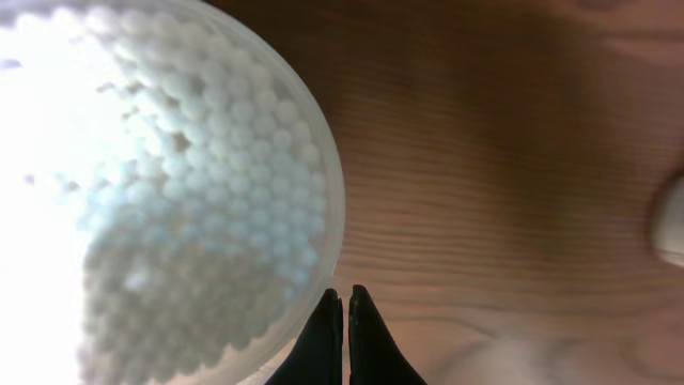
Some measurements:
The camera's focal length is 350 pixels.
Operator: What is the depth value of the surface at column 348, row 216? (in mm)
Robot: Roughly 164 mm
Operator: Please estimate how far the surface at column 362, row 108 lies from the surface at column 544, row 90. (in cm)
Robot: Roughly 10.8 cm
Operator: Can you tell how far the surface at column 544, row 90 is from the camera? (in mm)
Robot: Roughly 188 mm
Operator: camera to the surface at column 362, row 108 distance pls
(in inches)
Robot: Roughly 6.2 in
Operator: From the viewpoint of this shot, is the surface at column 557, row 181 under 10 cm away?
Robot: No
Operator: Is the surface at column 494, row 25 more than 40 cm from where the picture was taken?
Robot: No
